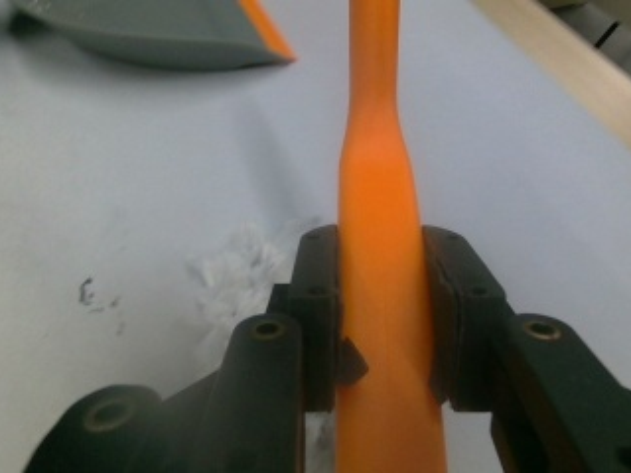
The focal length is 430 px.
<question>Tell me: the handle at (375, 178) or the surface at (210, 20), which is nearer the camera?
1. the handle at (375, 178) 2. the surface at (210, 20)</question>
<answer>1</answer>
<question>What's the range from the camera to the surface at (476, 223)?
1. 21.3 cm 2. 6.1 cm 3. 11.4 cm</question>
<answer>1</answer>
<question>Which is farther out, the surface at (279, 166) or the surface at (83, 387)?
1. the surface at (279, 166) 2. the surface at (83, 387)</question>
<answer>1</answer>
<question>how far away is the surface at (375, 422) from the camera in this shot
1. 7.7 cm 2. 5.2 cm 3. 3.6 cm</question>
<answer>1</answer>
